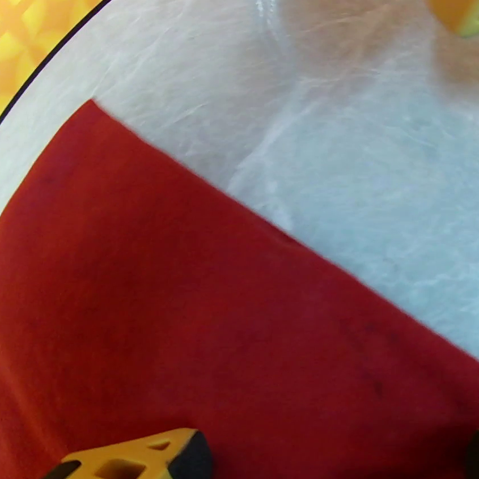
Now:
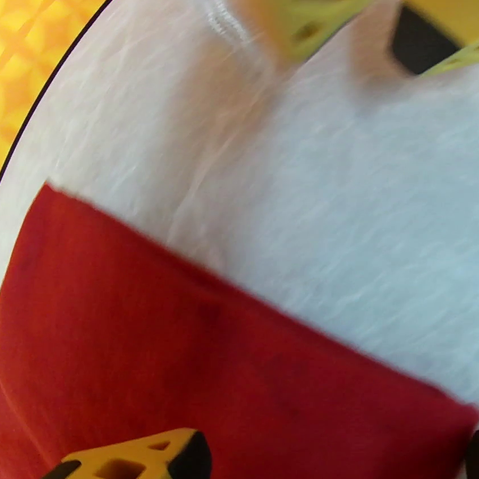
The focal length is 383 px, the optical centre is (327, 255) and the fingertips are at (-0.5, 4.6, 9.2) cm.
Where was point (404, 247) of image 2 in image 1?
out of view
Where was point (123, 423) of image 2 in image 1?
[151, 381]
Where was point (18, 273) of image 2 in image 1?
[37, 188]
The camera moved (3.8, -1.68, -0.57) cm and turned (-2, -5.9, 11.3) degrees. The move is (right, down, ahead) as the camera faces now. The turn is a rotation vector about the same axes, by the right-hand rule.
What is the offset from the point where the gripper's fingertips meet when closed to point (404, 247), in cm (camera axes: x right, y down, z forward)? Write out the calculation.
Match in image 1: out of view, so can't triangulate
Depth ~ 12.4 cm
Right of the camera = (x - centre x) * depth / focal length = (404 - 327) * 12.4 / 383 = 2.5 cm
Down from the camera = (y - centre y) * depth / focal length = (247 - 255) * 12.4 / 383 = -0.3 cm
From the fingertips = (right, down, depth) - fingertips = (2.5, -0.3, 12.4) - (-0.5, 4.6, 9.2) = (3.0, -4.9, 3.2) cm
If I closed now, would that point be between the fingertips? no
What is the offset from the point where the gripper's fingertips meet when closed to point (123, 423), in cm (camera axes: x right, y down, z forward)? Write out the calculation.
Match in image 1: (151, 381)
Lens distortion: too large to triangulate
Depth ~ 12.6 cm
Right of the camera ~ -8.3 cm
Down from the camera ~ 6.8 cm
From the fingertips = (right, down, depth) - fingertips = (-8.3, 6.8, 12.6) - (-0.5, 4.6, 9.2) = (-7.8, 2.2, 3.4) cm
If I closed now, would that point be between the fingertips? no
